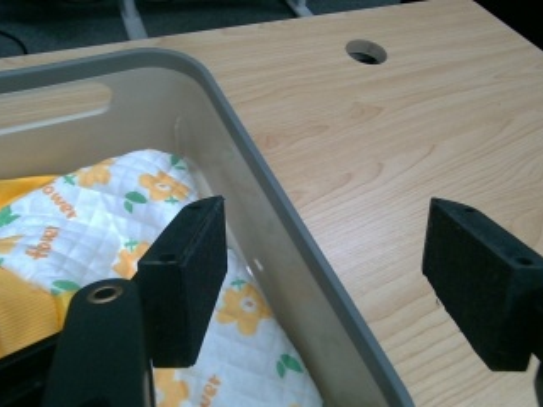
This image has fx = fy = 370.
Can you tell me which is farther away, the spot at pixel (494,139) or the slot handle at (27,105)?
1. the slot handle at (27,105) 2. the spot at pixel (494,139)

2

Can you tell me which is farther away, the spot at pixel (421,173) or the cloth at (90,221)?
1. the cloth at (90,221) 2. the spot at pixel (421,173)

2

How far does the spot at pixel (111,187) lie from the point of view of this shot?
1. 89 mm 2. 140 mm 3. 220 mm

3

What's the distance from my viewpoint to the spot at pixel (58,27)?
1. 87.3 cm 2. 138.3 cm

2

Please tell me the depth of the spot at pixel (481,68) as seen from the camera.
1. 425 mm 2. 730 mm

1

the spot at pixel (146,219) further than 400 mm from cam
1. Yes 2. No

2

